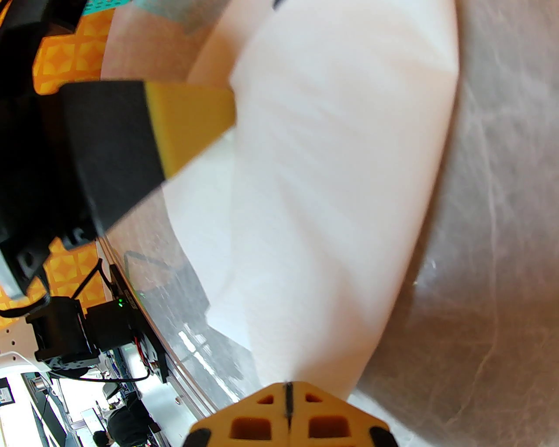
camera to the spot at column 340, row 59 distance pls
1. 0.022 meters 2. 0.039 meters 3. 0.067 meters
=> 3
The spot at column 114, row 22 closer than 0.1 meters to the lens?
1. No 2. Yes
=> 1
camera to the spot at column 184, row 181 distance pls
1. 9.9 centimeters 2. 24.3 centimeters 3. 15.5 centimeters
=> 3
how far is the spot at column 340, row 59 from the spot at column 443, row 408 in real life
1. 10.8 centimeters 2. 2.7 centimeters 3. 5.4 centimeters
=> 1
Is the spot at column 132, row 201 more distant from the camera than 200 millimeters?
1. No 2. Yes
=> 1
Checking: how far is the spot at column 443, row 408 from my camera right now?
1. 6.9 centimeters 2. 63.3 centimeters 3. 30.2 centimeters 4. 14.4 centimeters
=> 1
